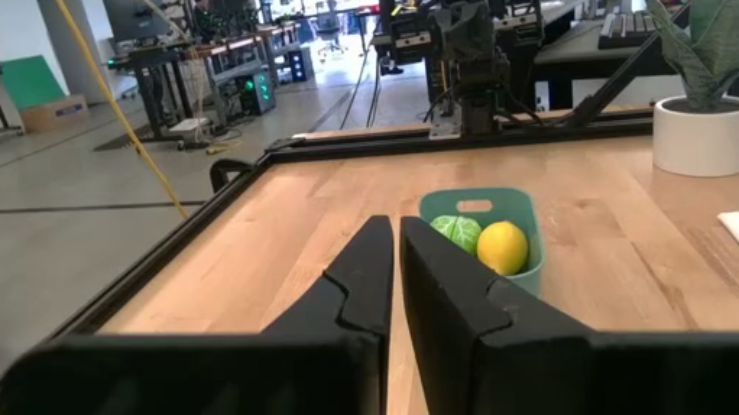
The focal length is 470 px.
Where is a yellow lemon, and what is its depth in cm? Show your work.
Location: (503, 243)
Edge pixels: (482, 232), (524, 262)
Apparent size = √((524 - 482)² + (262 - 232)²) = 52 px
Physical size ≈ 4.4 cm
Distance from the camera = focal length × physical size / apparent size = 470 × 4.4 / 52 = 39.8 cm
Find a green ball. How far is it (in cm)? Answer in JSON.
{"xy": [459, 227], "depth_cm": 43.8}
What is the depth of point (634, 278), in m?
0.391
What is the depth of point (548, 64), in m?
1.062
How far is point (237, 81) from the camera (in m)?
4.977
